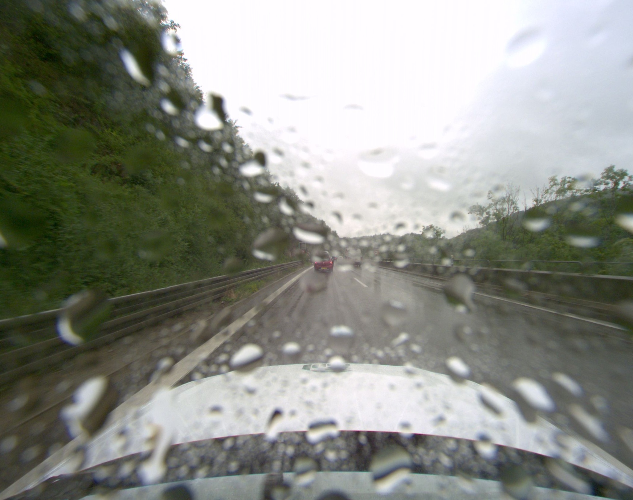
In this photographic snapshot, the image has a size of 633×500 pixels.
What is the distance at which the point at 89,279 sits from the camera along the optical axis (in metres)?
6.20

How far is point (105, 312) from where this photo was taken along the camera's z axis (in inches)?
175

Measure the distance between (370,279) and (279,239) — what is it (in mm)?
17683

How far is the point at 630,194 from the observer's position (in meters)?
21.0

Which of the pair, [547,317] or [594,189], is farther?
[594,189]

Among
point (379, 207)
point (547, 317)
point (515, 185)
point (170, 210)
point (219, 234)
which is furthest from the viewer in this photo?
point (379, 207)

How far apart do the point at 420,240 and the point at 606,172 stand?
24.0 meters

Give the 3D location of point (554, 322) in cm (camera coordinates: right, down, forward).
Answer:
(531, 159, 640)

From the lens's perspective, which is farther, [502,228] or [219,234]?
[502,228]

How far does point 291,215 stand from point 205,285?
1533 inches

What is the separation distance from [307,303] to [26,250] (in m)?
41.9

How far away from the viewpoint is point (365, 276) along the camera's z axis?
157ft

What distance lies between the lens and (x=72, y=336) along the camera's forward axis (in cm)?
380

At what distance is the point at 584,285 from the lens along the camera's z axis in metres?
8.41

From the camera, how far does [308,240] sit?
46870 millimetres

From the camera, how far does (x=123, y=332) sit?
477 centimetres

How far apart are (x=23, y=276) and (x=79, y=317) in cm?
272

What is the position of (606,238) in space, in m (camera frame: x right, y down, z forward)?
(21.75, -0.83, 21.53)

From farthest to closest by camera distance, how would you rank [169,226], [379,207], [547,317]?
1. [379,207]
2. [169,226]
3. [547,317]

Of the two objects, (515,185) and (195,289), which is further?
(515,185)

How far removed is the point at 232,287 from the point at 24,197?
17.1 ft

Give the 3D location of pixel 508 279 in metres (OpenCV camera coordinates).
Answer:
(7.85, 1.20, 11.78)

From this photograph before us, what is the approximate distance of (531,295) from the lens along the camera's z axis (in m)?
9.78
